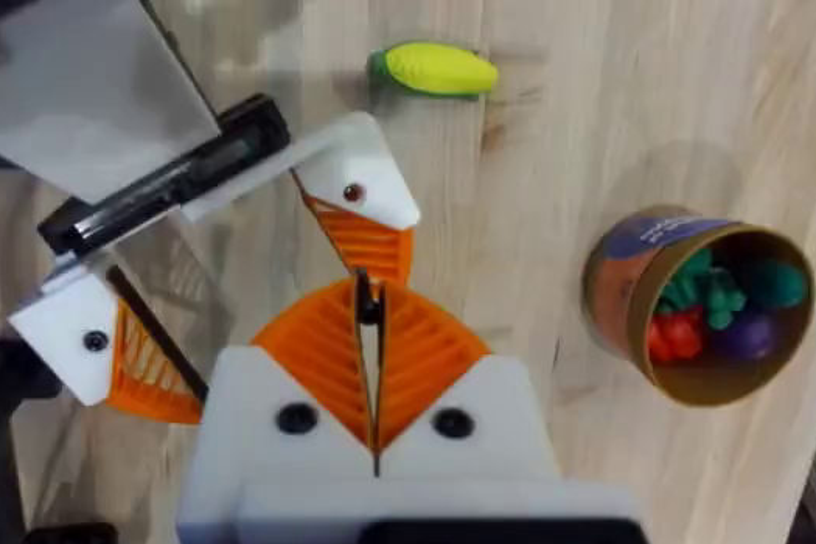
The span of the yellow-green vegetable at (435, 69) from edge to edge is 3.7cm.
The scene depth at the bucket at (698, 303) is 43.1cm.
A ruler laid along the yellow-green vegetable at (435, 69) would read about 9.2cm.
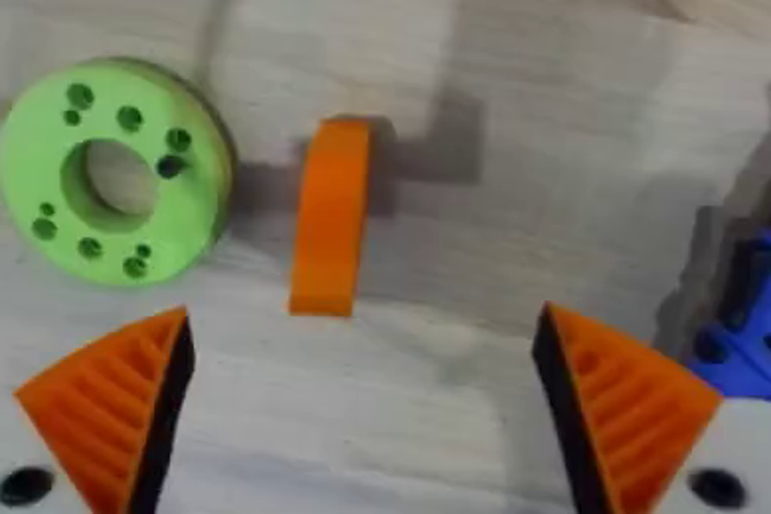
The span of the wedge at (335, 210) from edge to edge is 2.1cm.
The scene depth at the wedge at (335, 210) is 23.0cm.
